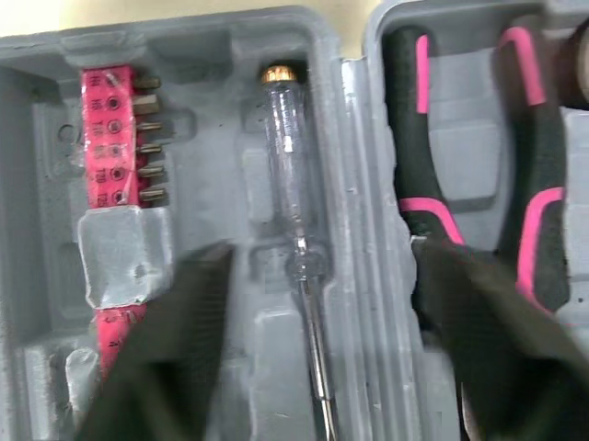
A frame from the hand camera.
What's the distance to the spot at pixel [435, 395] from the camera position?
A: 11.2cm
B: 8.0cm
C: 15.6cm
A
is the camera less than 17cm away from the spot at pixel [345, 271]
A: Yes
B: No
A
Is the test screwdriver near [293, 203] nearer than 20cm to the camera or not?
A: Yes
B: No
A
